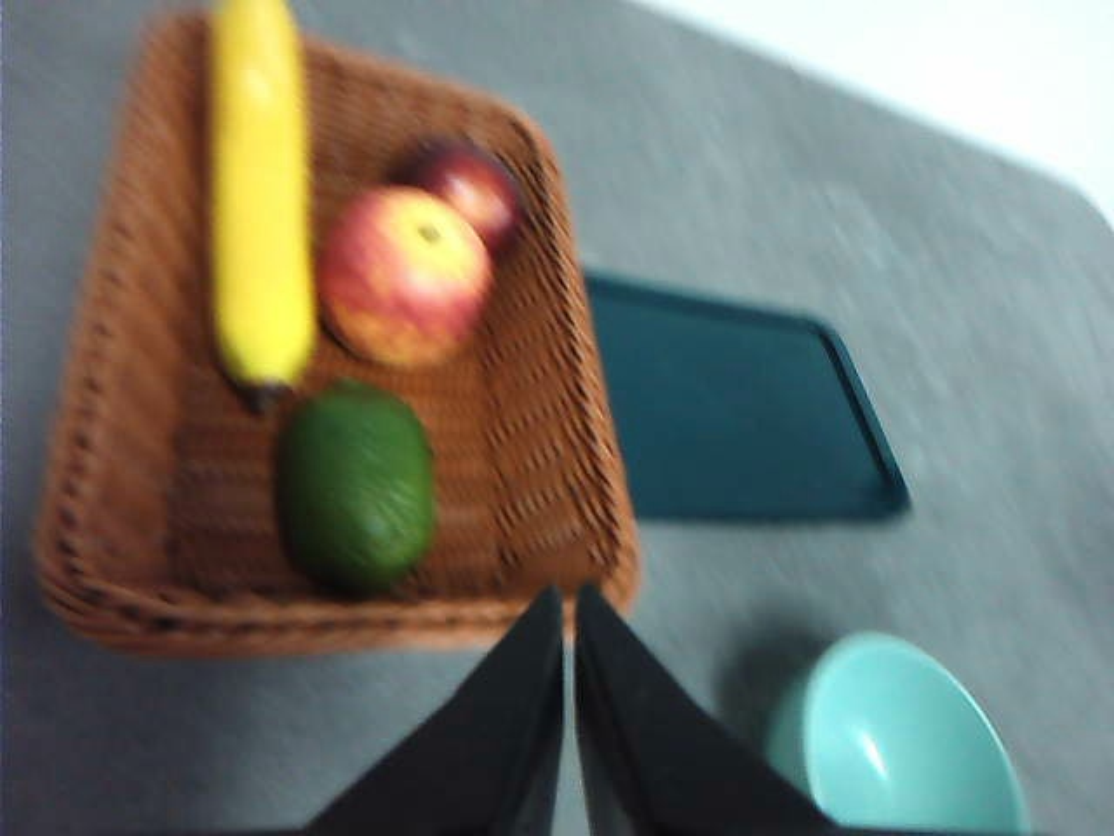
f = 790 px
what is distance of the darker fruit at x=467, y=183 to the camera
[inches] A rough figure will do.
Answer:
Approximately 14 in.
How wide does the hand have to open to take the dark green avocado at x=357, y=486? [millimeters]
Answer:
Roughly 56 mm.
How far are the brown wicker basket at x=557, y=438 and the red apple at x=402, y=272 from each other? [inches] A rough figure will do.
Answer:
It's about 4 in.
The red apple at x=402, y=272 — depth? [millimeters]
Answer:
Depth: 315 mm.
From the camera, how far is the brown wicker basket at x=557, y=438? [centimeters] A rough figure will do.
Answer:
34 cm.
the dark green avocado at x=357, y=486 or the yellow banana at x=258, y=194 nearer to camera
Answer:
Closer: the dark green avocado
